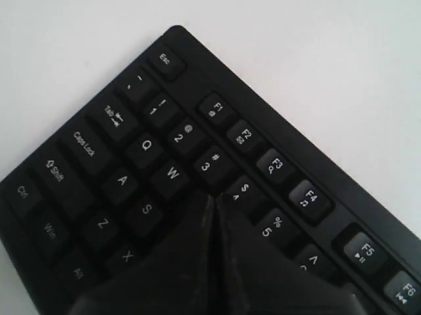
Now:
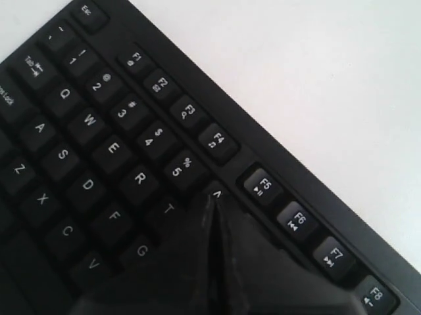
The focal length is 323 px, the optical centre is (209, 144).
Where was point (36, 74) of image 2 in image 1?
[116, 124]
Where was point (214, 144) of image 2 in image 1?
[306, 202]
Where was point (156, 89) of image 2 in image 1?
[240, 141]
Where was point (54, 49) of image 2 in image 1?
[133, 99]
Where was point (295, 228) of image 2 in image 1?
[403, 300]
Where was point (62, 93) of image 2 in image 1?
[144, 144]
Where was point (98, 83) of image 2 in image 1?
[180, 134]
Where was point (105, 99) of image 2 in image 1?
[187, 151]
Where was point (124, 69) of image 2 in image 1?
[205, 119]
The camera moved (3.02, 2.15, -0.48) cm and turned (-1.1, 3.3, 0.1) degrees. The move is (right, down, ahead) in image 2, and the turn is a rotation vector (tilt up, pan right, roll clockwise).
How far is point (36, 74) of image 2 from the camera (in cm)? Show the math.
In image 1: (116, 124)
Lens distortion: small
With the camera's turn undone = (116, 124) rotated by (1.1, -3.3, -0.1) degrees = (95, 118)
Parallax in x = 95 - 36 = 59 px
Pixels from centre = 95 - 209 = -114 px
Depth = (focal length × move right - pixels from centre × move ahead) / parallax = (323 × 3.02 - (-114) × (-0.48)) / 59 = (975.46 - 54.72) / 59 = 920.74 / 59 = 15.6 cm
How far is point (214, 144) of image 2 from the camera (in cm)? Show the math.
In image 1: (306, 202)
Lens distortion: small
With the camera's turn undone = (306, 202) rotated by (1.1, -3.3, -0.1) degrees = (286, 195)
Parallax in x = 286 - 214 = 72 px
Pixels from centre = 286 - 209 = 77 px
Depth = (focal length × move right - pixels from centre × move ahead) / parallax = (323 × 3.02 - 77 × (-0.48)) / 72 = (975.46 - (-36.96)) / 72 = 1012.42 / 72 = 14.1 cm
